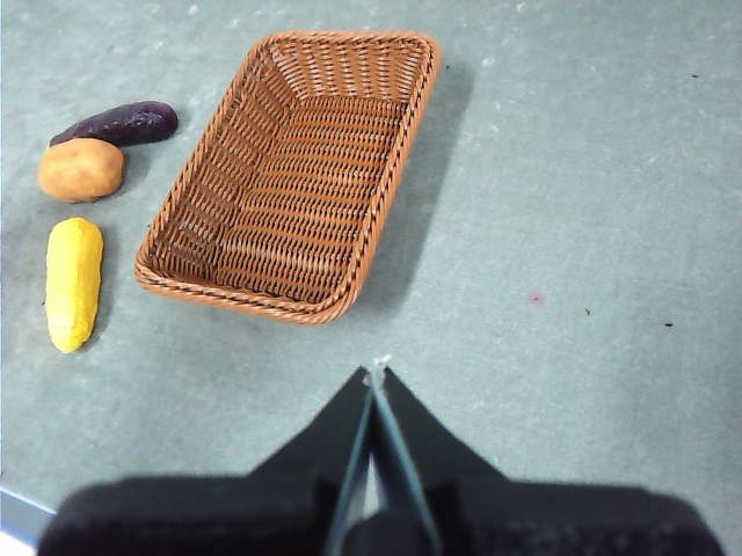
Prompt: Tell me the distance from the camera to the corn.
A: 0.46 m
B: 0.98 m
C: 0.21 m
D: 2.09 m
Response: A

Prompt: how long the corn in real life
A: 0.24 m
B: 0.13 m
Response: B

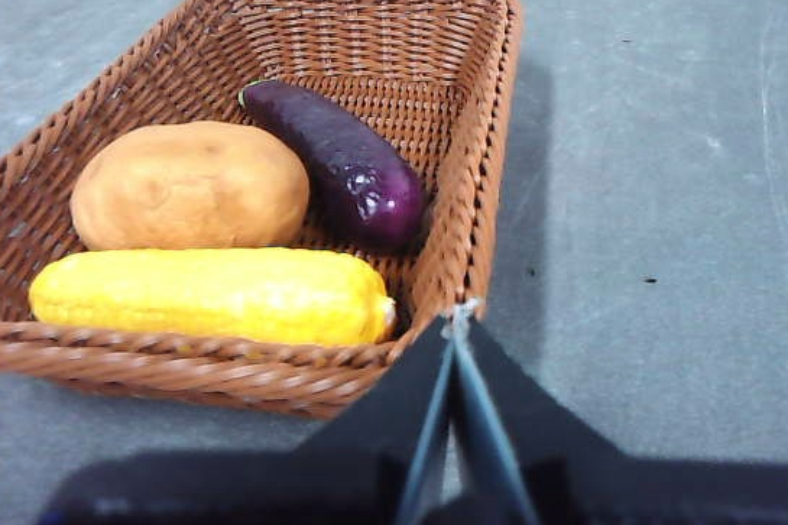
Prompt: Tell me the distance from the camera to the yellow corn cob.
A: 0.49 m
B: 0.32 m
C: 0.21 m
D: 0.14 m
Response: C

Prompt: how long the orange-brown potato in real life
A: 0.05 m
B: 0.09 m
Response: B

